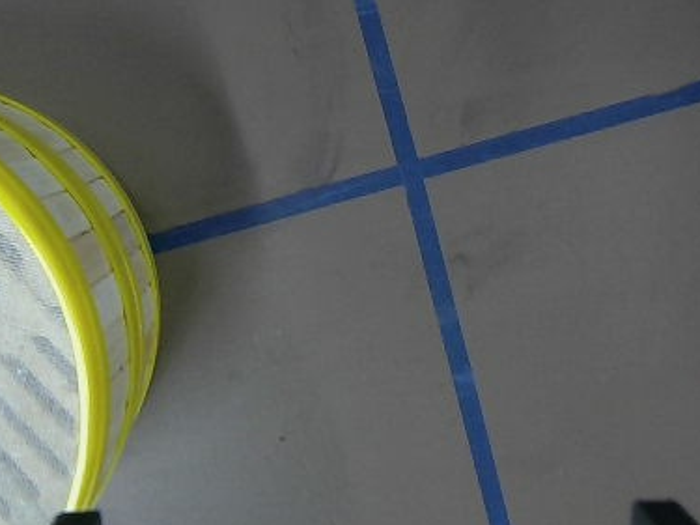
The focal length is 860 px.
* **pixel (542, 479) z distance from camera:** 43 centimeters
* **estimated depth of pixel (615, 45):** 40 centimeters
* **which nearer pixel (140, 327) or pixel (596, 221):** Pixel (140, 327)
